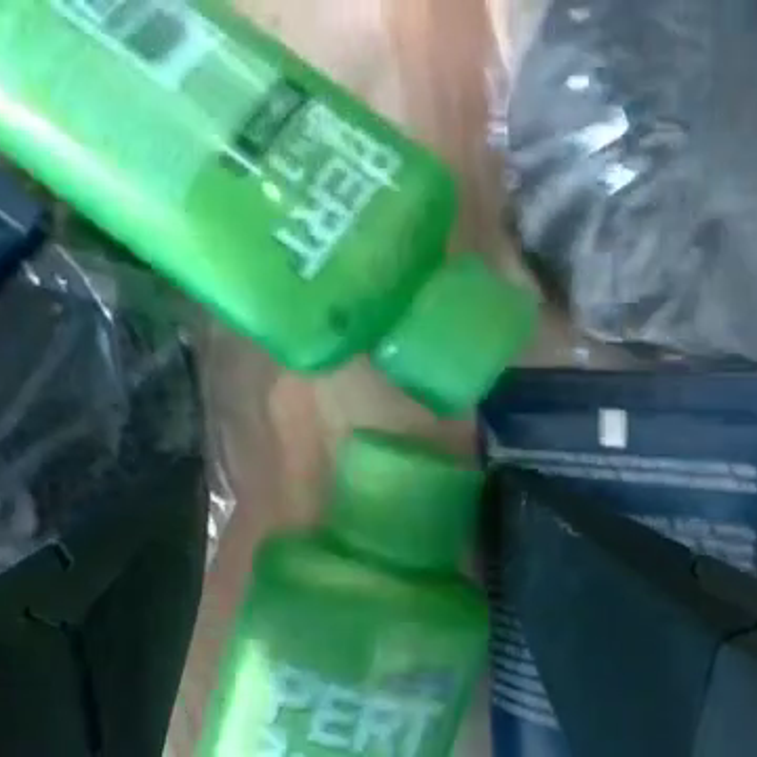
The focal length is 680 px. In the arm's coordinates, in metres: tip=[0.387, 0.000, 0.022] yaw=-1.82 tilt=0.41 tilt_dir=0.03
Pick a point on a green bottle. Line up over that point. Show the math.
Green bottle: pixel (348, 629)
Going straight down, the gripper lands at: (353, 503)
Offset right in the image ≈ -0.001 m
Offset up in the image ≈ -0.015 m
Image right, in the arm's axes = (cos(yaw), sin(yaw)) = (cos(-1.82), sin(-1.82)) = (-0.247, -0.969)
Image up, in the arm's axes = (-sin(yaw), cos(yaw)) = (0.969, -0.247)
Move = offset right · image right + offset up · image up = -0.001 · (-0.247, -0.969) + (-0.015) · (0.969, -0.247) = (-0.014, 0.005) m
New position = tip + move = (0.387, 0.000) + (-0.014, 0.005) = (0.373, 0.005) m
Length of the move = √((-0.014)² + 0.005²) = 0.015 m
Lined up to begin with (within 0.02 m)? 0.015 < 0.02, so yes
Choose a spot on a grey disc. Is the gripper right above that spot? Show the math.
Grey disc: pixel (726, 190)
Going straight down, the gripper lands at: (353, 503)
Offset right in the image ≈ 0.055 m
Offset up in the image ≈ 0.047 m
Image right, in the arm's axes = (cos(yaw), sin(yaw)) = (cos(-1.82), sin(-1.82)) = (-0.247, -0.969)
Image up, in the arm's axes = (-sin(yaw), cos(yaw)) = (0.969, -0.247)
Move = offset right · image right + offset up · image up = 0.055 · (-0.247, -0.969) + 0.047 · (0.969, -0.247) = (0.032, -0.065) m
New position = tip + move = (0.387, 0.000) + (0.032, -0.065) = (0.419, -0.065) m
Length of the move = √(0.032² + (-0.065)²) = 0.072 m
Lined up (within 0.02 m)? 0.072 ≥ 0.02, so no
